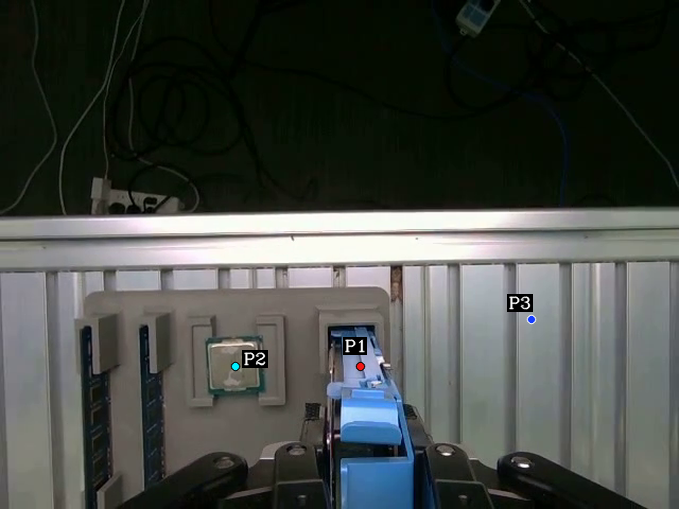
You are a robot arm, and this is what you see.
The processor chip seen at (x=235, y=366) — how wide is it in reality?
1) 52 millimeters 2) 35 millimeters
2
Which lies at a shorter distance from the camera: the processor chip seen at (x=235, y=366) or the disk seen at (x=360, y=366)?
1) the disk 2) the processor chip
1
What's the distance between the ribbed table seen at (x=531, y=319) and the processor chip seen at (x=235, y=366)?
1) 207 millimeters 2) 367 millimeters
1
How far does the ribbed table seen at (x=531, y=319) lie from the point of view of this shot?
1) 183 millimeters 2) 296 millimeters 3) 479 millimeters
2
